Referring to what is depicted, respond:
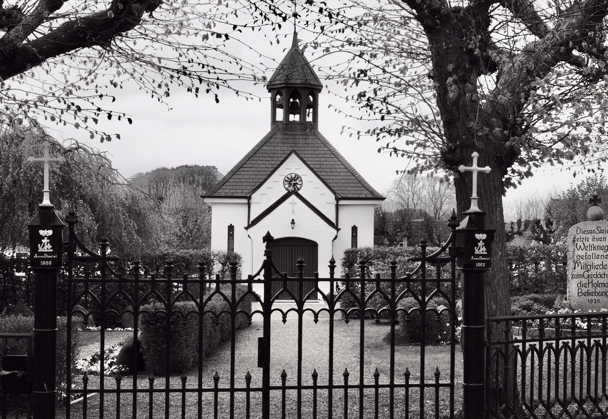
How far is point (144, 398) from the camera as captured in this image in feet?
34.1

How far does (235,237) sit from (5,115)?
80.5ft

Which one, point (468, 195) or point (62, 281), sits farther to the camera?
point (62, 281)

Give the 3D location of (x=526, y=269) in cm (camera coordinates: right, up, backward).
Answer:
(739, -198, -2484)

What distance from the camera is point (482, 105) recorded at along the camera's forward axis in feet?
27.0

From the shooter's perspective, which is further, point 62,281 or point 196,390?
point 62,281

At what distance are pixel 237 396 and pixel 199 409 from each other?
456cm

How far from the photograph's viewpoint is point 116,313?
255 inches

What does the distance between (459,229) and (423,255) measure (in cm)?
49

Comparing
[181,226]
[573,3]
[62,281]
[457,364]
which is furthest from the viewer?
[181,226]

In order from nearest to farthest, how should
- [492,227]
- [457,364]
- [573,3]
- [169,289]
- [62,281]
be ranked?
1. [169,289]
2. [492,227]
3. [573,3]
4. [457,364]
5. [62,281]

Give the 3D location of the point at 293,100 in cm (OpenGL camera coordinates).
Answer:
(-48, 493, -3418)

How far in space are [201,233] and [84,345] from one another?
94.3ft

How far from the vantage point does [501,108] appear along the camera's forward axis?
27.3 feet

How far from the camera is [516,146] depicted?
835 centimetres

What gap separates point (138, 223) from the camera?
63.9 feet

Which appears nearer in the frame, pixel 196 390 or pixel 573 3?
pixel 196 390

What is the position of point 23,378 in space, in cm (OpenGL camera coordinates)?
(-237, -142, -638)

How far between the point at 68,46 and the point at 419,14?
12.3ft

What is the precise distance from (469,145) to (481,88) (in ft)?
2.35

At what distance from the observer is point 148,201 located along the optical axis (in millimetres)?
20079

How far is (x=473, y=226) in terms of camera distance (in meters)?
6.93

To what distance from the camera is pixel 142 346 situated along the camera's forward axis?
12.6 m
